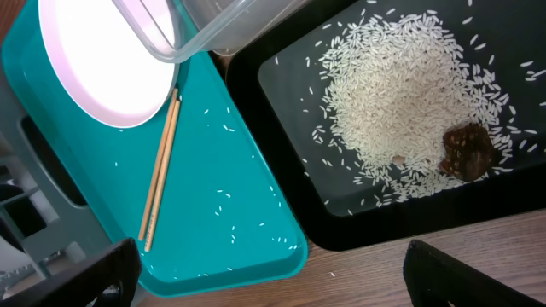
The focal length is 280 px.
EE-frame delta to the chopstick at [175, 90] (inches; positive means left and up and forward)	(4.0, 0.4, 8.5)
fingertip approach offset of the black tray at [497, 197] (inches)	4.1
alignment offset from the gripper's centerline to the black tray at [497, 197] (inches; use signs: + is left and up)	(-6.8, -1.8)
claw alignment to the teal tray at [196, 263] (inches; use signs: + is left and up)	(4.0, -8.7)
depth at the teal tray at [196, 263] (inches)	14.7
